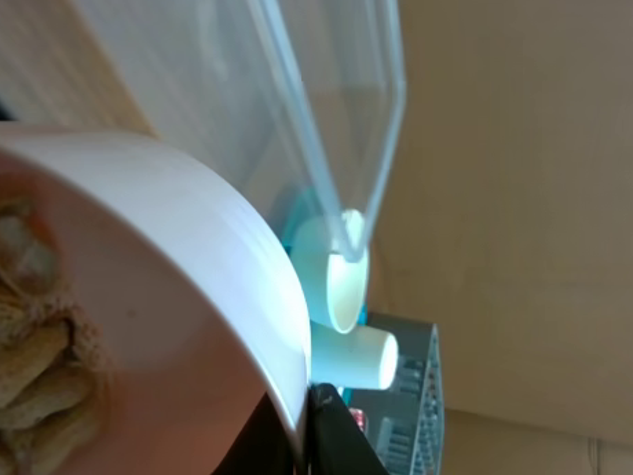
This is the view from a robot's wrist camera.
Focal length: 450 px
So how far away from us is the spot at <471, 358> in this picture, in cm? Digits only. 99.2
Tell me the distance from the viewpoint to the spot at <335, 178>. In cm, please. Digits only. 32.6
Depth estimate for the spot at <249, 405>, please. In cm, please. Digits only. 11.2
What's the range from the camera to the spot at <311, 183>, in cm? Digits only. 22.1
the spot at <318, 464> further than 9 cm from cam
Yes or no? No
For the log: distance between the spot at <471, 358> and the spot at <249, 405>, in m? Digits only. 0.976
